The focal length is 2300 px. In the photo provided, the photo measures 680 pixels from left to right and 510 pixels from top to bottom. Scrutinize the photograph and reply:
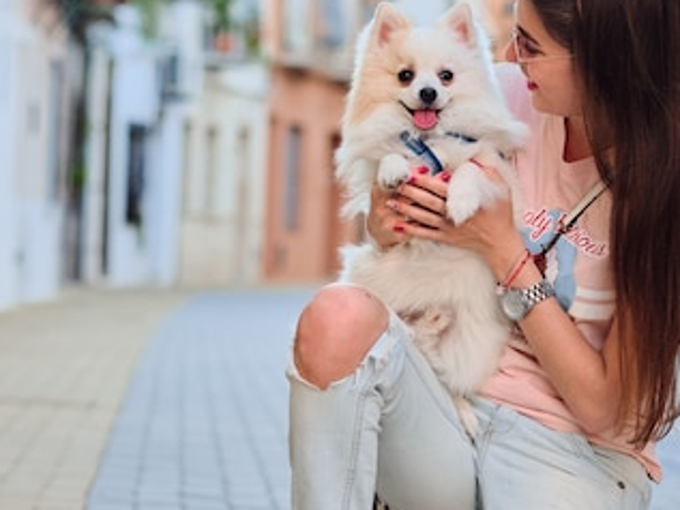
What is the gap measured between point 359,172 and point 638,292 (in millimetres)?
646

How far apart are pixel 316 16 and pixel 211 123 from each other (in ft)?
21.4

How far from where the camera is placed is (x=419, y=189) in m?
4.23

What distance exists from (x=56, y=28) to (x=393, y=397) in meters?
24.8

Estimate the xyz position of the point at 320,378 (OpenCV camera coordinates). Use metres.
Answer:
(-0.03, 0.22, 4.11)

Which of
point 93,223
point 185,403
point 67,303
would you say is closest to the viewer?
point 185,403

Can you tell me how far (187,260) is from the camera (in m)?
38.9

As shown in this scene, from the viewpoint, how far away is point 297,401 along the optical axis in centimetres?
416

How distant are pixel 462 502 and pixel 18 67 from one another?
2058cm

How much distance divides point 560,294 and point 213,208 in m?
37.0

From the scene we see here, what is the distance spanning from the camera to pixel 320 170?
4860cm

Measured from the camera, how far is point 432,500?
4.29 metres

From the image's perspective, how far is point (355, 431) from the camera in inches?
163

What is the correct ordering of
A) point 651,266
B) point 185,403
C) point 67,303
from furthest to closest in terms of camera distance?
point 67,303 > point 185,403 > point 651,266

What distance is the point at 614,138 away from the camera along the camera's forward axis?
416 cm

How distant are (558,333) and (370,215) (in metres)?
0.50

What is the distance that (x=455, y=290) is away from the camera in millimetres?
4263

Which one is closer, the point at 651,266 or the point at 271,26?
the point at 651,266

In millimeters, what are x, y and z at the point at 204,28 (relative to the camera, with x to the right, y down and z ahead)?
(-2378, -3980, 40616)

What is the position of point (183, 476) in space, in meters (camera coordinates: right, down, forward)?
(-0.58, 0.82, 8.49)

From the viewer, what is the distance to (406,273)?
4.31 meters

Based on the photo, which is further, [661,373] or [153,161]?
[153,161]

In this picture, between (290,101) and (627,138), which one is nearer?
(627,138)
